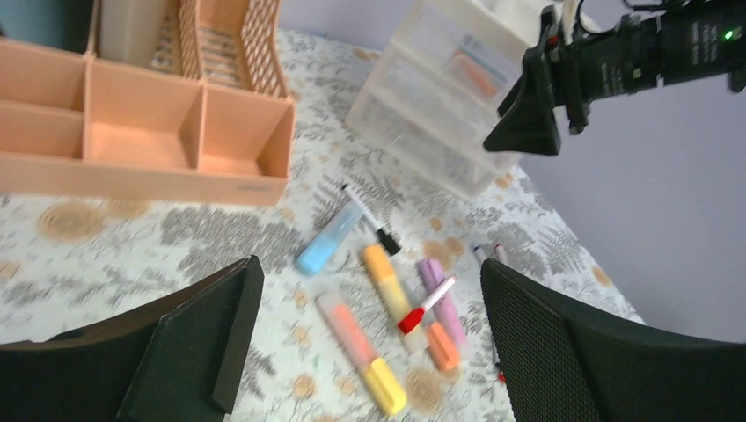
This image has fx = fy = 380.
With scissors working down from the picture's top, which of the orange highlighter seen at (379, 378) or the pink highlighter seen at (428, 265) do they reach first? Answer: The pink highlighter
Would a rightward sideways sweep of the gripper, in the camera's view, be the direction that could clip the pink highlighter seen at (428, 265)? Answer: Yes
